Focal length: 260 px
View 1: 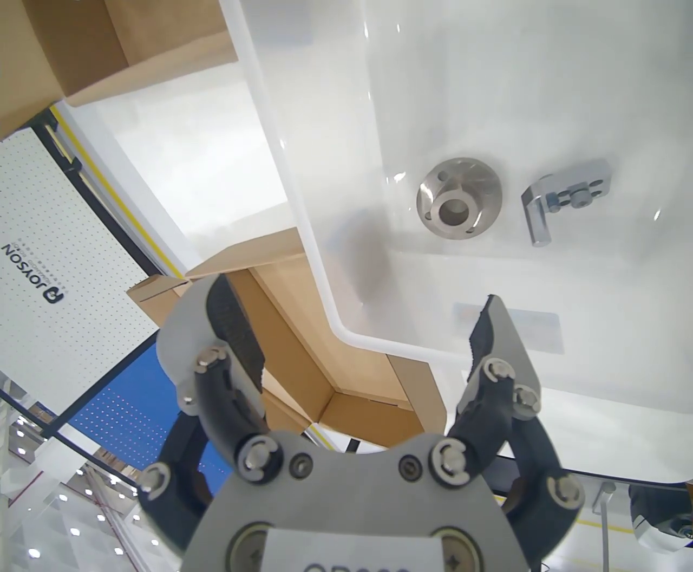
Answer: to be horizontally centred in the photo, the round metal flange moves left.
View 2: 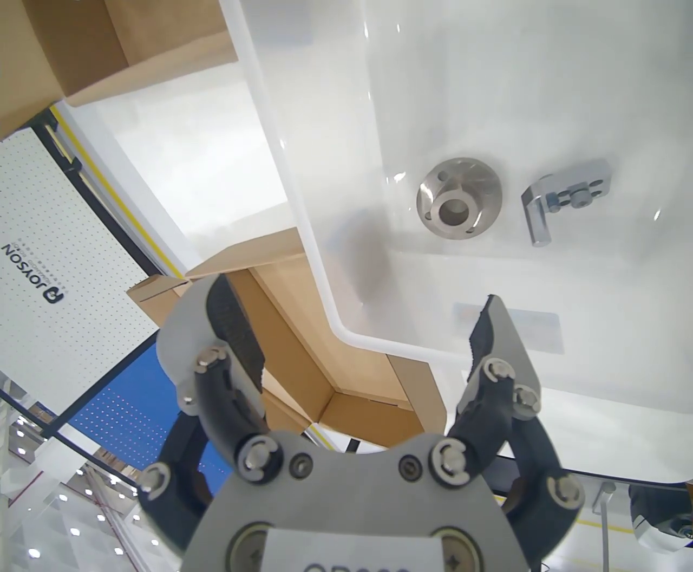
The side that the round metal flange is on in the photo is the right.
